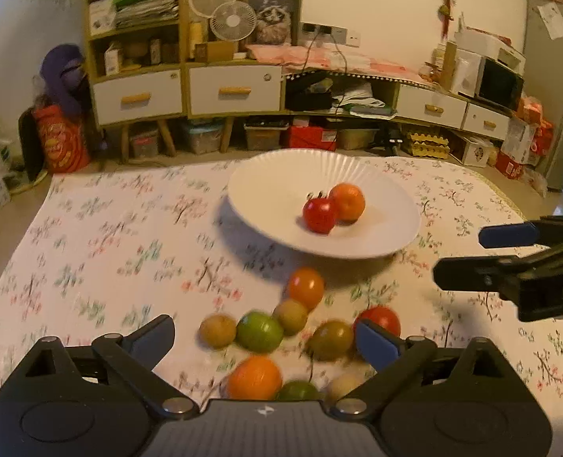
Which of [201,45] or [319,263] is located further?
[201,45]

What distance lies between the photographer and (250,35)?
1.118 meters

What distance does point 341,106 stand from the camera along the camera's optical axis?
3.854 ft

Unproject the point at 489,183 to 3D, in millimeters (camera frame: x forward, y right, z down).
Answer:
(494, 431, -102)

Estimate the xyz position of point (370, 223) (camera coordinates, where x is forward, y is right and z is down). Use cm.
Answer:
(31.7, 9.9, -0.6)

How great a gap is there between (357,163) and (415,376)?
1.125 feet

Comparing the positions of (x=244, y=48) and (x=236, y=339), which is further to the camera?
(x=244, y=48)

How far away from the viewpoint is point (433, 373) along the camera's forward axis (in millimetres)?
78

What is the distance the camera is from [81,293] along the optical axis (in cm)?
22.4

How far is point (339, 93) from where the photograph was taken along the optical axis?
3.893ft

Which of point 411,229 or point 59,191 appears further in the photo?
point 59,191

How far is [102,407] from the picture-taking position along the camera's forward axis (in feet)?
0.157

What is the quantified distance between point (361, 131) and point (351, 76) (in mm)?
269

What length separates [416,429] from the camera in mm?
46

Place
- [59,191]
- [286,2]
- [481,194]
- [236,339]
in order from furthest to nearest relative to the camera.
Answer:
[286,2] → [481,194] → [59,191] → [236,339]

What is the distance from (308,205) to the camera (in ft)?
0.982

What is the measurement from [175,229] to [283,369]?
0.189 m

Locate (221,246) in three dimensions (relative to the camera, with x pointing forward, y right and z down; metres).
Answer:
(0.288, -0.060, 0.018)

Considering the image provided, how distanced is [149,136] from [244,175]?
0.995 meters

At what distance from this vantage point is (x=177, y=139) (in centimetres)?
119.5

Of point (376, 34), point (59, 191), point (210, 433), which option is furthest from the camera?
point (376, 34)

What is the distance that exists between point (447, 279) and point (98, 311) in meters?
0.265

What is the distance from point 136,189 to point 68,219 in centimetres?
10.3
